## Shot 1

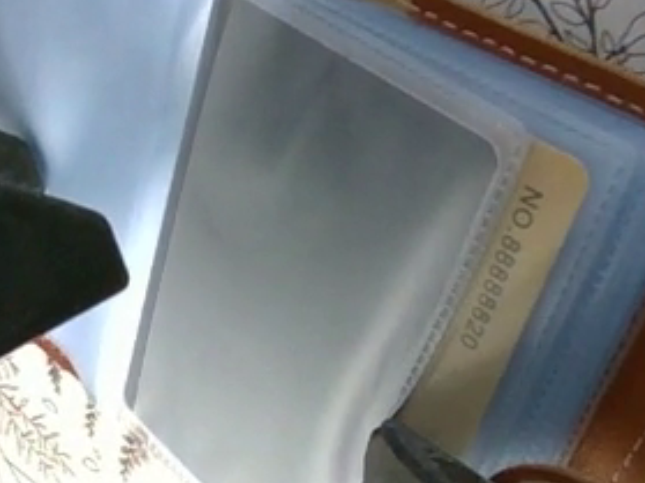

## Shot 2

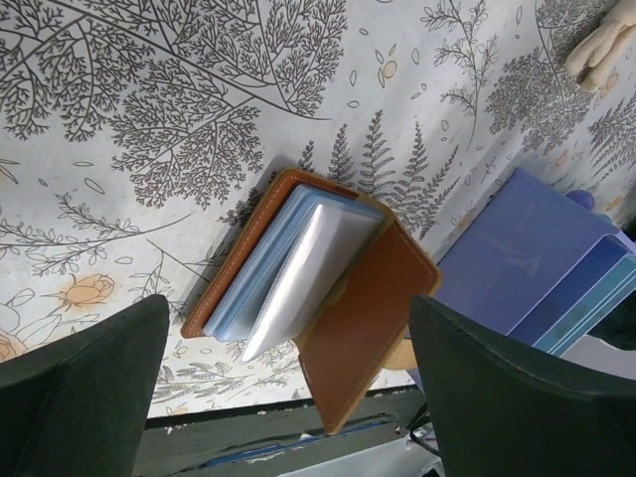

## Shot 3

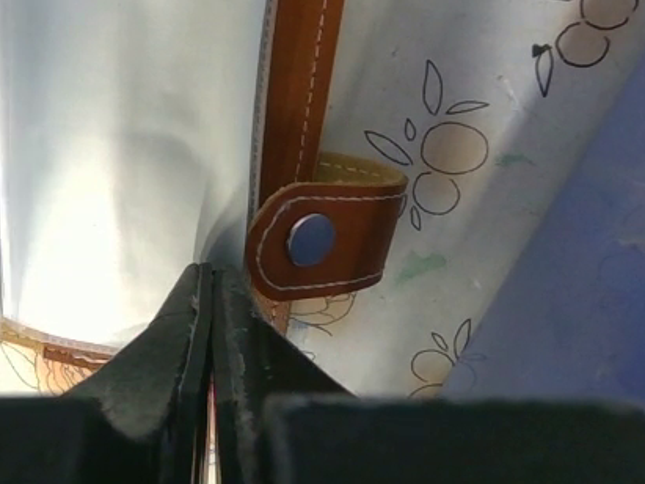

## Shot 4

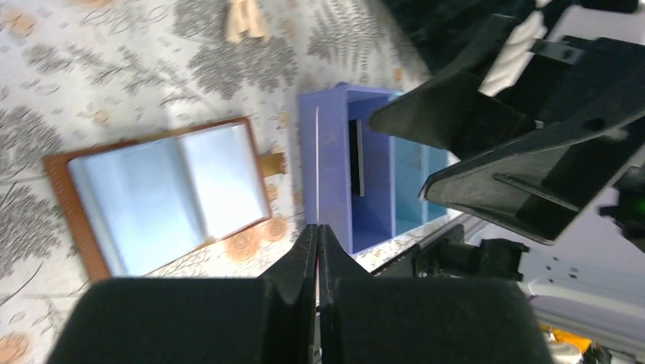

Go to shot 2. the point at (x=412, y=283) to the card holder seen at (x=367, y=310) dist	3 cm
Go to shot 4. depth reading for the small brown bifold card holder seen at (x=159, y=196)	25 cm
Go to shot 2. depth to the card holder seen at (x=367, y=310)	22 cm
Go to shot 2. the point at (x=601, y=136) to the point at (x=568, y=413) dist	35 cm
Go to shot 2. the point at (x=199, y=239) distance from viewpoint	19 cm
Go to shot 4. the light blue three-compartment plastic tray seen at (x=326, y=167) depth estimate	34 cm
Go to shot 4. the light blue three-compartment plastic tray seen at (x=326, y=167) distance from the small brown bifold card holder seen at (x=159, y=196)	16 cm
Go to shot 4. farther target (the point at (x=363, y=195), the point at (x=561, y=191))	the point at (x=363, y=195)
